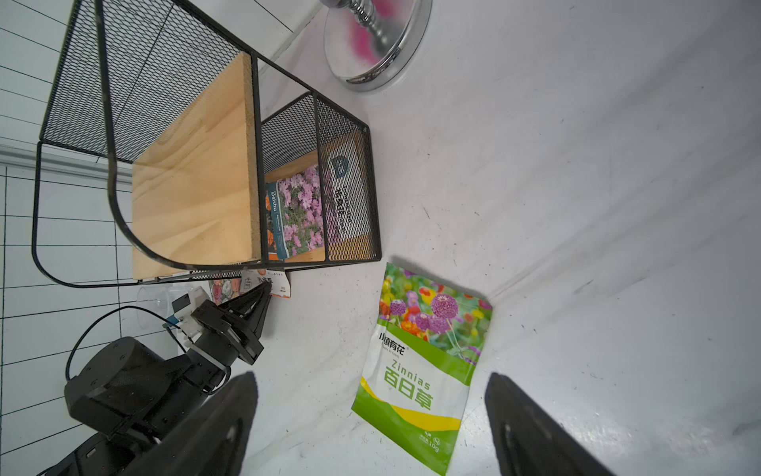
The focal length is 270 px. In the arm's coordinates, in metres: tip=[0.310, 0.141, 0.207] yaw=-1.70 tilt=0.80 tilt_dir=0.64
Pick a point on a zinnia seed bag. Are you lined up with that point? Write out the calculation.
Zinnia seed bag: pixel (432, 328)
Going straight down, the gripper lands at: (490, 312)
Error right in the image ≈ -0.058 m
Error up in the image ≈ -0.022 m
Image right, in the arm's axes = (cos(yaw), sin(yaw)) = (cos(-1.70), sin(-1.70)) = (-0.129, -0.992)
Image up, in the arm's axes = (-sin(yaw), cos(yaw)) = (0.992, -0.129)
Move = error right * image right + error up * image up = -0.058 * (-0.129, -0.992) + (-0.022) * (0.992, -0.129) = (-0.014, 0.060) m
Goal = tip + move = (0.310, 0.141) + (-0.014, 0.060) = (0.296, 0.201) m
Distance to move = sqrt((-0.014)^2 + 0.060^2) = 0.062 m
Lined up (within 0.02 m)? 0.062 >= 0.02, so no
